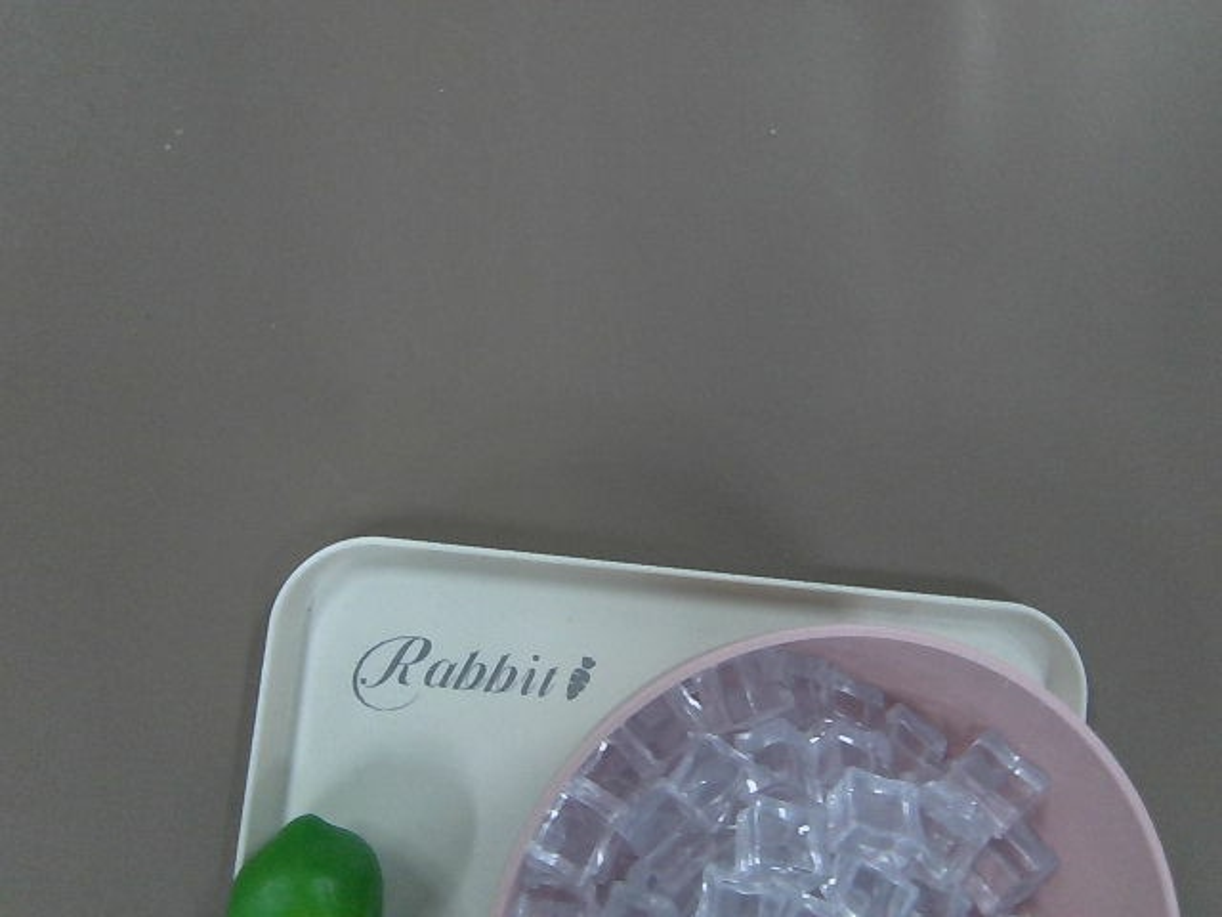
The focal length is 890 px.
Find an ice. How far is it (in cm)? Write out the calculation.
Pixel: (990, 768)
Endpoints: (968, 747), (1028, 811)
Size in the image = √((1028 − 968)² + (811 − 747)²) = 88 px
Actual size ≈ 2.7 cm
Distance = focal length × actual size / size in the image = 890 × 2.7 / 88 = 27.3 cm
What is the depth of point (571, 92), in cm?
34.2
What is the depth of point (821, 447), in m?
0.347
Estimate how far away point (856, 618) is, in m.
0.347
